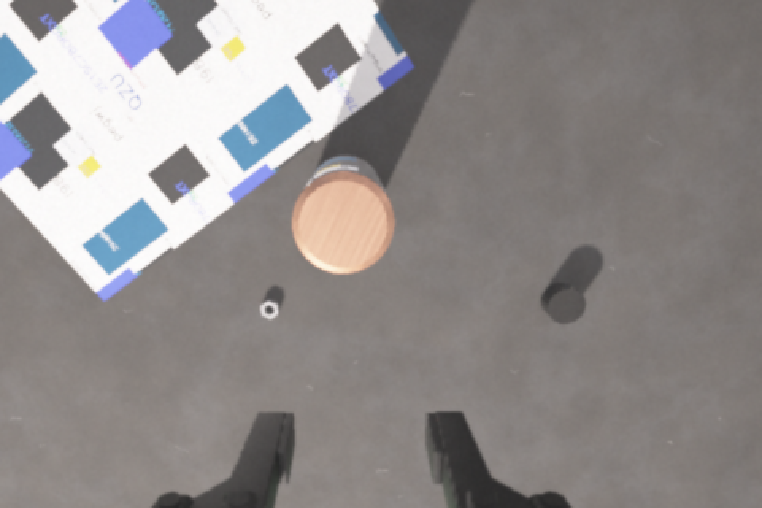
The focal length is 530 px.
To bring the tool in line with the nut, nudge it left.
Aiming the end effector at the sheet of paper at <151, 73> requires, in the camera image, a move up.
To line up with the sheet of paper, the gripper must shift left.
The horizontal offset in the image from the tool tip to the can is 0.008 meters to the left.
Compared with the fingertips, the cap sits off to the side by 0.157 meters to the right.
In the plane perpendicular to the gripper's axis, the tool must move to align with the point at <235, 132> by 0.090 meters to the left and 0.059 meters up.
